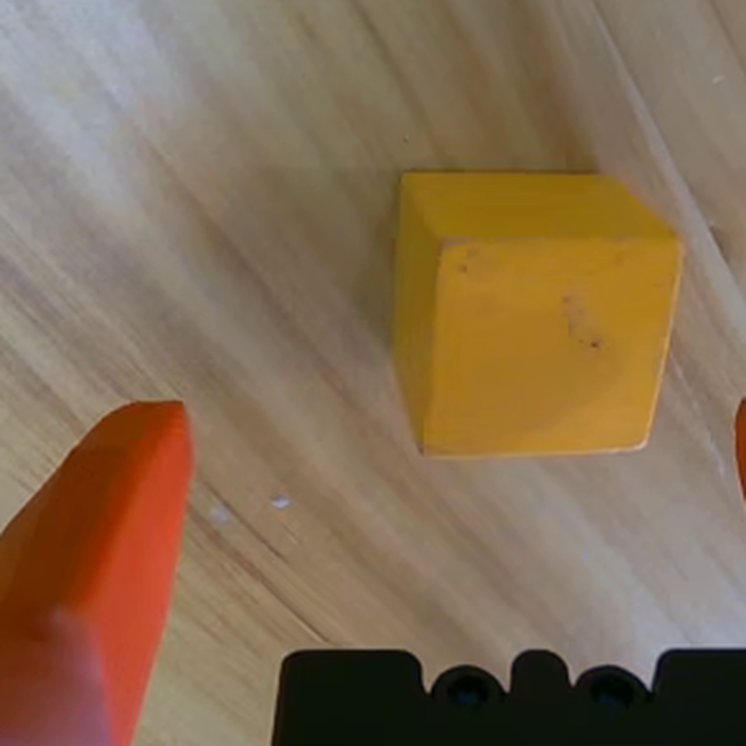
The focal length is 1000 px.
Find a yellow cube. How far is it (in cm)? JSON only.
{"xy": [536, 280], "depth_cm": 15.5}
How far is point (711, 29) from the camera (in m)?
0.18
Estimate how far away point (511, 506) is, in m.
0.22
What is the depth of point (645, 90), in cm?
18.4
